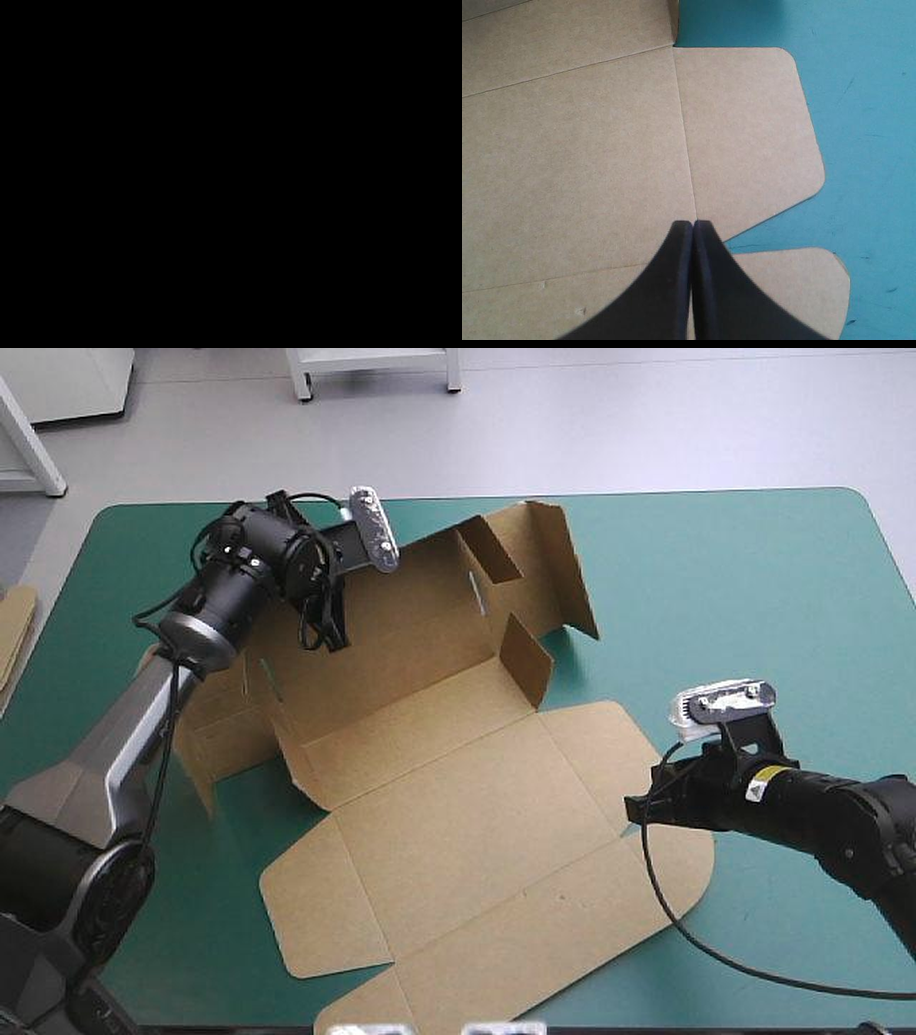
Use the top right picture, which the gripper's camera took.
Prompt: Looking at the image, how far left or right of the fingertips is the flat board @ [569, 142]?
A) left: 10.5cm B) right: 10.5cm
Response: A

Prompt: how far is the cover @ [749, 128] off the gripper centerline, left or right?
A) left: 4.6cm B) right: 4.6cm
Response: B

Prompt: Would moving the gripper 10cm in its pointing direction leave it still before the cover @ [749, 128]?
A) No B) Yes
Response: B

